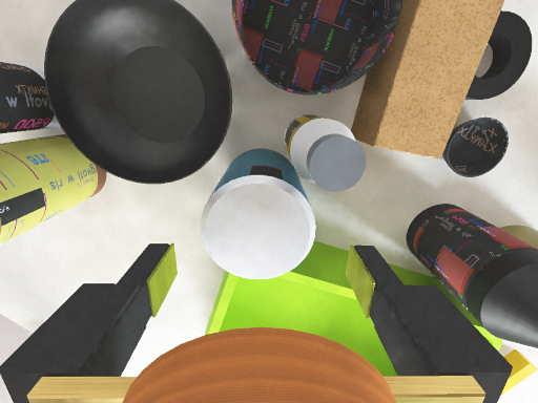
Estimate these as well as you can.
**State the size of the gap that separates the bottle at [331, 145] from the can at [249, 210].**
0.5 cm

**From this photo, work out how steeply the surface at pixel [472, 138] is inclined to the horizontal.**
0 deg

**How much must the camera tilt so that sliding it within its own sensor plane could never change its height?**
20 deg

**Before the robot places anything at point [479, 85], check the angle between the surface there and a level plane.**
0 deg

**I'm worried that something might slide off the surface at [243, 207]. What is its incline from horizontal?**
0 deg

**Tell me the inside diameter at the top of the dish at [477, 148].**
5.0 cm

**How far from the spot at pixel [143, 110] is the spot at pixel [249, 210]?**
15.4 cm

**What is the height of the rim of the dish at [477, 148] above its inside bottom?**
1.6 cm

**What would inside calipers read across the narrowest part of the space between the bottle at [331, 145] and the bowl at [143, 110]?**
4.7 cm

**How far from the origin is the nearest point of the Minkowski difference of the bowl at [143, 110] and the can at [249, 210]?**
1.6 cm

